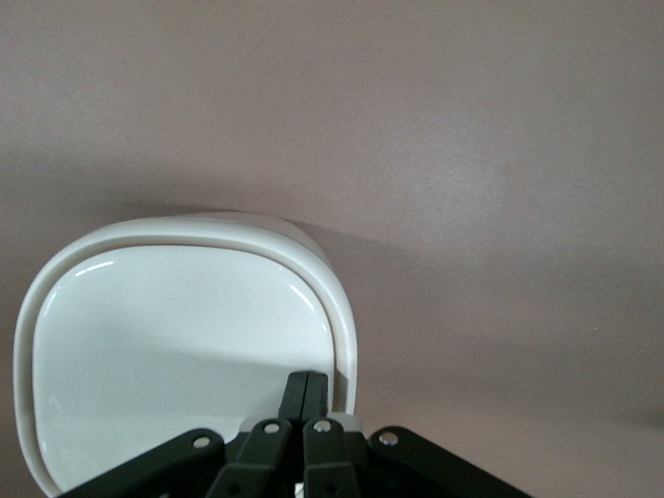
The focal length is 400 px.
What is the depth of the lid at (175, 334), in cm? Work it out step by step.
Actual size ≈ 13.1 cm
Edge pixels: (14, 379), (341, 288)
Size in pixels = sqrt((341 - 14)^2 + (379 - 288)^2) = 339 px
Distance = focal length * actual size / size in pixels = 400 * 13.1 / 339 = 15.5 cm
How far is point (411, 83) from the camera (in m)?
0.264
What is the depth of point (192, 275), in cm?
14.4
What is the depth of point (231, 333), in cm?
15.0
